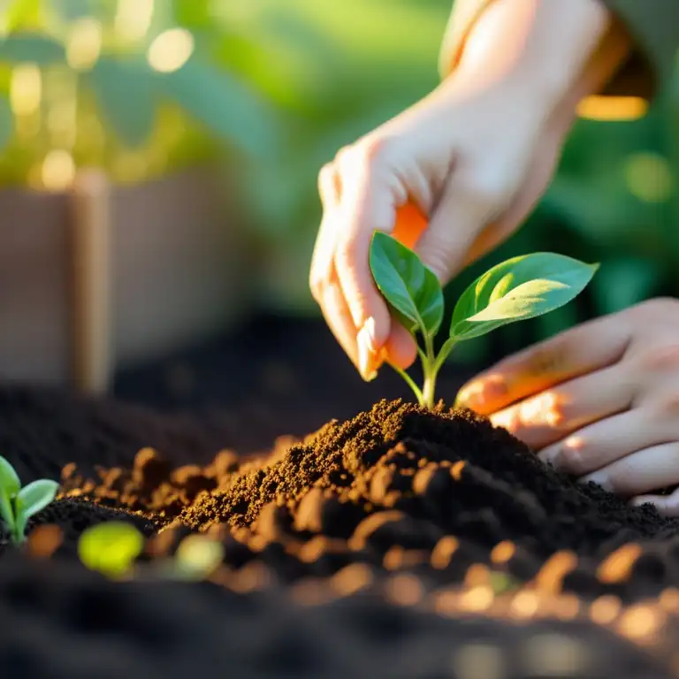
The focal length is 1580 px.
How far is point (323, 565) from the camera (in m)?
0.485
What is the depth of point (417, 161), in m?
0.647
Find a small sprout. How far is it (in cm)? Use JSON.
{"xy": [476, 303], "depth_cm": 59.9}
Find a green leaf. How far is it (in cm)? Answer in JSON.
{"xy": [519, 293], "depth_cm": 57.8}
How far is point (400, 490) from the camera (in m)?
0.528
